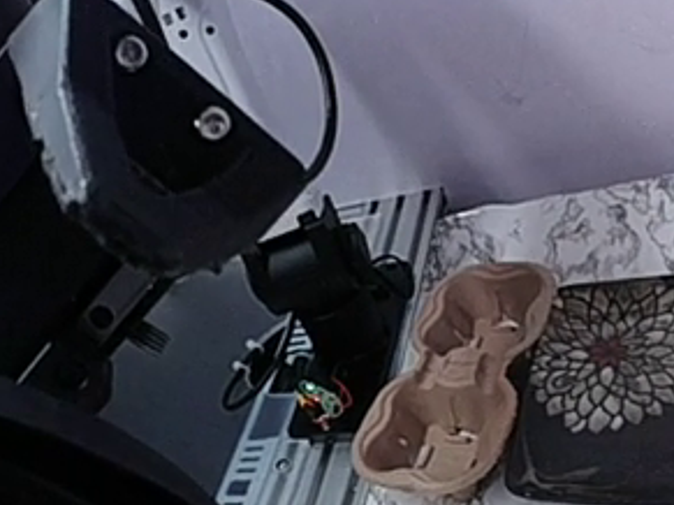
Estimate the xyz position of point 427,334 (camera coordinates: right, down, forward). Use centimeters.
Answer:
(6.9, 6.2, 60.2)

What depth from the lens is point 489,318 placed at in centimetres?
62.1

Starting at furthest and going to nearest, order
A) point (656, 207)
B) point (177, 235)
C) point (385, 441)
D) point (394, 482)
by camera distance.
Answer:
1. point (656, 207)
2. point (385, 441)
3. point (394, 482)
4. point (177, 235)

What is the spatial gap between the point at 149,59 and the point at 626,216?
0.601 metres

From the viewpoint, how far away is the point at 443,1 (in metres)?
0.699

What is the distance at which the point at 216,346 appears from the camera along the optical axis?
75.6 centimetres

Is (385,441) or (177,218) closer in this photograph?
(177,218)

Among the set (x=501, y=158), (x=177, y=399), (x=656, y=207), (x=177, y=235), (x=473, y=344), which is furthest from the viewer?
(x=501, y=158)

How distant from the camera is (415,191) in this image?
0.842m

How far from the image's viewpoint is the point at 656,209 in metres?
0.663

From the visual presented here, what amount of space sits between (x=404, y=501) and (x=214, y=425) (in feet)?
0.676

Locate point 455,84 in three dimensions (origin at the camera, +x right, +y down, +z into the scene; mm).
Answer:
(115, -159, 751)

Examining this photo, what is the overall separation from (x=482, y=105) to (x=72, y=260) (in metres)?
0.635

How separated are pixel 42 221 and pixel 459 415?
429 millimetres

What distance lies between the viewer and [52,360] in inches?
6.80

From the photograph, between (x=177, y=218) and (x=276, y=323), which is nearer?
(x=177, y=218)

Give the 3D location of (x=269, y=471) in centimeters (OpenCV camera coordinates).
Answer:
(-5.0, 16.9, 60.0)

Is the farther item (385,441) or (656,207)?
(656,207)

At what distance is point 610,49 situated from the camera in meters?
0.687

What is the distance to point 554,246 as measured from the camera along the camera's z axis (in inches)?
26.76

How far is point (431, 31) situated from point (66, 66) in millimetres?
641

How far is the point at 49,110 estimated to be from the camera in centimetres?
11.4

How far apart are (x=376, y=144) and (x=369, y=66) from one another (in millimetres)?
91
